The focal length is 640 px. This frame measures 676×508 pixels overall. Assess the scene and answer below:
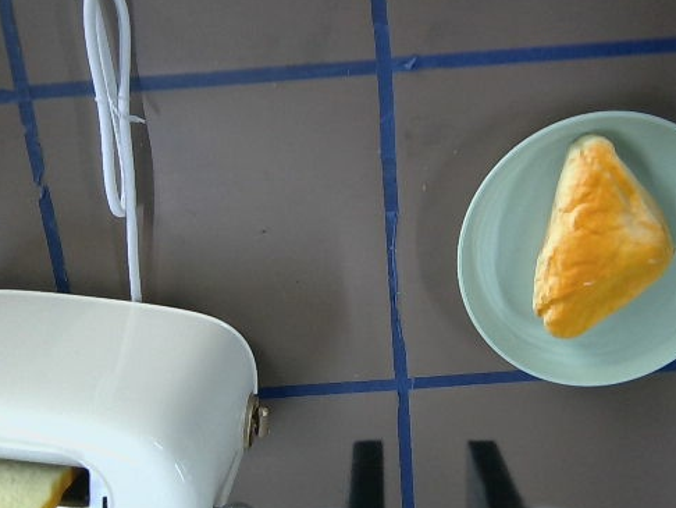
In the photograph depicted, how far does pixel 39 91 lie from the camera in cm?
44.9

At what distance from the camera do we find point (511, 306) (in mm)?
467

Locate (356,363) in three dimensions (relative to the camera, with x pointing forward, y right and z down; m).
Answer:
(0.494, 0.015, 0.084)

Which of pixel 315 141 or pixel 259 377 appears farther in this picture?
pixel 259 377

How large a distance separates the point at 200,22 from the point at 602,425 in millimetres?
421

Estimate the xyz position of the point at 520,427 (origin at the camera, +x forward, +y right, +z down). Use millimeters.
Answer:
(502, 145, 138)

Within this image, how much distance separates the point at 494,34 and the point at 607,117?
0.092 m

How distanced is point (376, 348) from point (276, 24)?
243 mm

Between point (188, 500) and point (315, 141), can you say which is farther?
point (315, 141)

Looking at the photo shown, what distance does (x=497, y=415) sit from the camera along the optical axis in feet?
1.641

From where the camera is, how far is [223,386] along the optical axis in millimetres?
423

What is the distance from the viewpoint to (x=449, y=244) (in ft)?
1.515

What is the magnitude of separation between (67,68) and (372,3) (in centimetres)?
20.9

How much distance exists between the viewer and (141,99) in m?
0.445

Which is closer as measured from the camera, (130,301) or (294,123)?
(294,123)

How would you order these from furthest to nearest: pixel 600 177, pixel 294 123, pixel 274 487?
1. pixel 274 487
2. pixel 294 123
3. pixel 600 177

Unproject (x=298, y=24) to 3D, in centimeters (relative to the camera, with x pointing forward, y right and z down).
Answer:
(42.4, -2.6, -15.1)

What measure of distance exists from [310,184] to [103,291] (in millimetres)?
175

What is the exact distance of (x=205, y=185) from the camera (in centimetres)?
46.0

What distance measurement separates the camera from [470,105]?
43.2 centimetres

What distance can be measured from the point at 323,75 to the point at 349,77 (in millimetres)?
18

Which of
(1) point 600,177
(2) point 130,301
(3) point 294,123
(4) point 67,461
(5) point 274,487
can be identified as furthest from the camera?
(5) point 274,487

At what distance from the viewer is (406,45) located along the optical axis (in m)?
0.423
